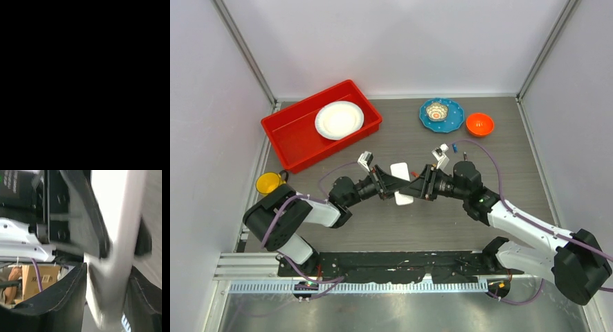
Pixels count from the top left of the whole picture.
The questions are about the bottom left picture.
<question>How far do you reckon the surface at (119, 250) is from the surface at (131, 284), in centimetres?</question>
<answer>approximately 2.0cm</answer>
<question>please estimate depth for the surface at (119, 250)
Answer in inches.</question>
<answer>approximately 4.2in</answer>
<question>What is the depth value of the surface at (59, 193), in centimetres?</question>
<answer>approximately 17.0cm</answer>
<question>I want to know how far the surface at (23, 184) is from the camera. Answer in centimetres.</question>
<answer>approximately 23.7cm</answer>
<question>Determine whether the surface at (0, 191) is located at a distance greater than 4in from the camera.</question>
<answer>yes</answer>
